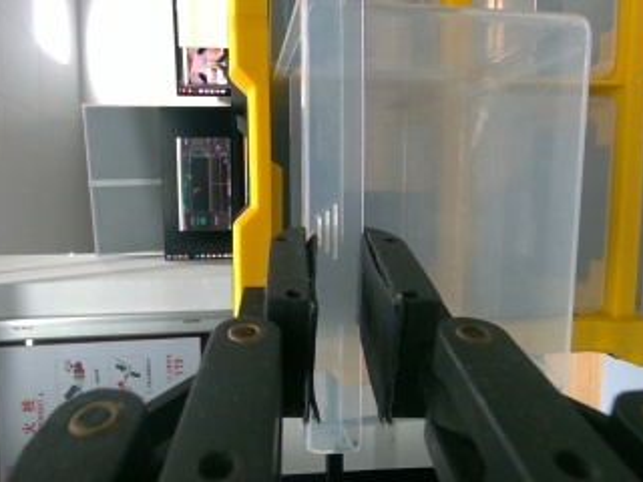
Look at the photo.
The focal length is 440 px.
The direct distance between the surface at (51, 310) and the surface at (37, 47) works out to nine feet.
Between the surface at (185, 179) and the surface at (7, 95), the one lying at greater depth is the surface at (7, 95).
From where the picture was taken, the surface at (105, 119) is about six feet away.
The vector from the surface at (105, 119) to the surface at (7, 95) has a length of five feet.
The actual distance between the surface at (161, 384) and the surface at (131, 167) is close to three feet.
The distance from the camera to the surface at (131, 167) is six feet.
